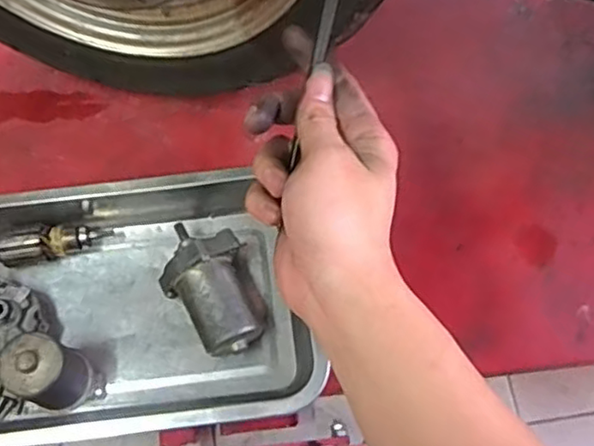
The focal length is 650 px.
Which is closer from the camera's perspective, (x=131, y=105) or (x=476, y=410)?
(x=476, y=410)

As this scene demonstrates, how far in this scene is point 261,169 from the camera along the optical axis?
36.0 cm

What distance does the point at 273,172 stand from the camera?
35.8 cm

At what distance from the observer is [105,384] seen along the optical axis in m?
0.538

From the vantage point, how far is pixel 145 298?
22.35 inches

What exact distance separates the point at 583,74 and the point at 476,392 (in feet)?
1.515

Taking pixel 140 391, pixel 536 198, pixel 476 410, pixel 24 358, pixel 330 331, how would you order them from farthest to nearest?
pixel 536 198
pixel 140 391
pixel 24 358
pixel 330 331
pixel 476 410

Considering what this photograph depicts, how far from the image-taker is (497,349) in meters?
0.531

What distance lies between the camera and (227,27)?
54.2 centimetres

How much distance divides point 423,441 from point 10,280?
0.421 meters

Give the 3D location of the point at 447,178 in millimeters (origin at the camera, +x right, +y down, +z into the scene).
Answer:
(140, -40, 605)

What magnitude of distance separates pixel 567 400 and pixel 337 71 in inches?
25.37

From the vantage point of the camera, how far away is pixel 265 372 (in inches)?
21.12

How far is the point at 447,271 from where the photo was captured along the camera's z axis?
57.2 centimetres

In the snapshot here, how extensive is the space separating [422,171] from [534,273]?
135mm

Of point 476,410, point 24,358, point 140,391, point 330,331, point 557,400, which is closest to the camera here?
point 476,410

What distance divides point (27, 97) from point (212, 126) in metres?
0.184

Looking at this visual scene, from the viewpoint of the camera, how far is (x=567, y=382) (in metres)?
0.829

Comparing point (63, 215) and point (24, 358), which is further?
point (63, 215)

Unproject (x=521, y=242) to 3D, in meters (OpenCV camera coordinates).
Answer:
(0.201, 0.018, 0.580)

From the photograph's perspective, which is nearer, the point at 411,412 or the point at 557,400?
the point at 411,412

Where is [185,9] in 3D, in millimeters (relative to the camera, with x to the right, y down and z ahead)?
(-94, -180, 559)

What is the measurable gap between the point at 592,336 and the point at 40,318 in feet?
1.539
